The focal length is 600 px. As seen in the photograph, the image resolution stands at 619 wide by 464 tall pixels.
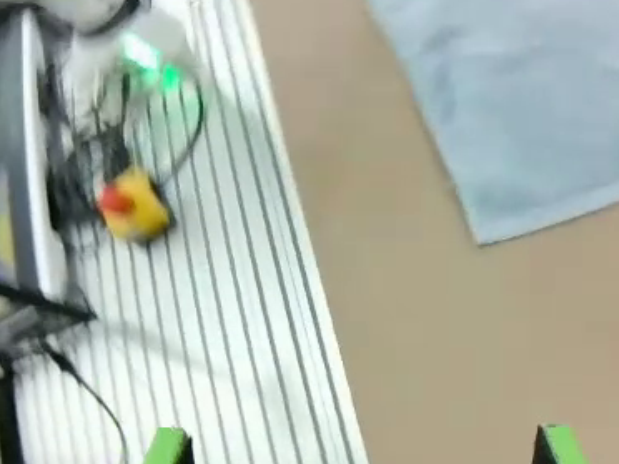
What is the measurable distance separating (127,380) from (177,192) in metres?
0.269

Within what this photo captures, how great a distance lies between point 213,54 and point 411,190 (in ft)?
1.566

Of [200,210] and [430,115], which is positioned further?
[200,210]

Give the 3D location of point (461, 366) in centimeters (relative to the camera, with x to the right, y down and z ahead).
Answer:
(13.1, 11.6, 49.9)

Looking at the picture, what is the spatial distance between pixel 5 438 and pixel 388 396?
64.0 cm

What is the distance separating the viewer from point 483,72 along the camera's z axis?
580 mm

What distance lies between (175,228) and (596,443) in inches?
23.47

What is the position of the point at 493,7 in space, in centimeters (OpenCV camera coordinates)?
(19.5, -24.6, 60.0)

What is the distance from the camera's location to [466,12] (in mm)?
610

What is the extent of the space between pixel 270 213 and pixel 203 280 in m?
0.123

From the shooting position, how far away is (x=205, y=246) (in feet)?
2.595

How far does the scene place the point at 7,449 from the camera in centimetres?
80.7

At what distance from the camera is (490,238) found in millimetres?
524

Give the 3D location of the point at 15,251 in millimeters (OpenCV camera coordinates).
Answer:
(-451, 24, 850)

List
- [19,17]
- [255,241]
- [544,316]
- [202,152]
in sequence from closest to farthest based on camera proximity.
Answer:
1. [544,316]
2. [255,241]
3. [202,152]
4. [19,17]

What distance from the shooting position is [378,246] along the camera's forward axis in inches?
22.05

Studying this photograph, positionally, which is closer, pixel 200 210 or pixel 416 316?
pixel 416 316

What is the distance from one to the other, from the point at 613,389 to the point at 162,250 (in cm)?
59.7

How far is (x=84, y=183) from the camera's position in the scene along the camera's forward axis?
89.3 cm

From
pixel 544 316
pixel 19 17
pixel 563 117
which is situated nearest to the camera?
pixel 544 316

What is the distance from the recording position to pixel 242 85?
2.825 feet

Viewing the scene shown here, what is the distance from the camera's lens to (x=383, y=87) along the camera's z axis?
2.016 ft

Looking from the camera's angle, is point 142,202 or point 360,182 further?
point 142,202
